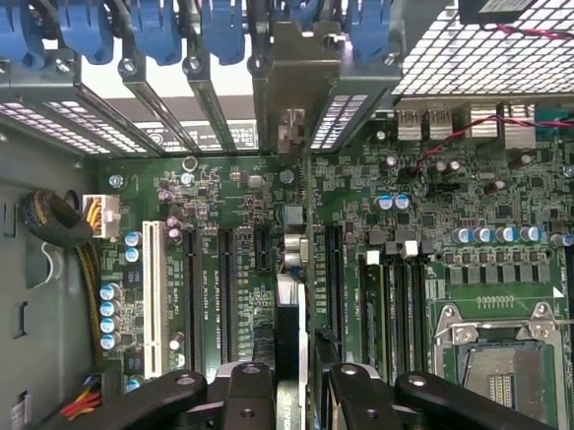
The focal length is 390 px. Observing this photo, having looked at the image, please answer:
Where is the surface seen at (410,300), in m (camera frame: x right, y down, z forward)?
(0.071, 0.050, 0.227)

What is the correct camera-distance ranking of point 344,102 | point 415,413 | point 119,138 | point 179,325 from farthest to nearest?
point 179,325 → point 119,138 → point 344,102 → point 415,413

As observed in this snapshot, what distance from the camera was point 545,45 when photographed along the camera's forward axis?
0.148m

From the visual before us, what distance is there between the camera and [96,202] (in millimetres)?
199

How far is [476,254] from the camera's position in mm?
231

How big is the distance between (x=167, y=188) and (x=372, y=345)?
0.150m

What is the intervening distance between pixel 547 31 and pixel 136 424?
0.168m

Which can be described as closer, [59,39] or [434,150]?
[59,39]

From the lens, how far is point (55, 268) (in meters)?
0.179

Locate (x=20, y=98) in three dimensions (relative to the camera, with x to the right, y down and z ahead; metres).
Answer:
(-0.090, -0.039, 0.127)

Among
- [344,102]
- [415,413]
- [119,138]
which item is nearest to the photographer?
[415,413]

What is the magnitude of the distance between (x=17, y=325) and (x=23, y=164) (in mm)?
69

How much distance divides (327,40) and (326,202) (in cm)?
11.9

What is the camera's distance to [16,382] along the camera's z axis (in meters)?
0.157

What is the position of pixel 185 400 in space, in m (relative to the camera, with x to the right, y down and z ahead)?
(-0.025, 0.045, 0.092)

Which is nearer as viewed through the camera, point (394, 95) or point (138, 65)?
point (138, 65)

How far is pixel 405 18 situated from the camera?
125 millimetres

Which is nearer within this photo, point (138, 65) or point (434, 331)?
point (138, 65)

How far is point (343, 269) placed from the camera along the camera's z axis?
0.225 metres

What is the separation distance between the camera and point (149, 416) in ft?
0.280

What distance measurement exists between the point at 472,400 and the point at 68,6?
0.146 metres

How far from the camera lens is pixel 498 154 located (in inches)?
8.99

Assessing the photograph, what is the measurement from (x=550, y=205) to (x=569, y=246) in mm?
26
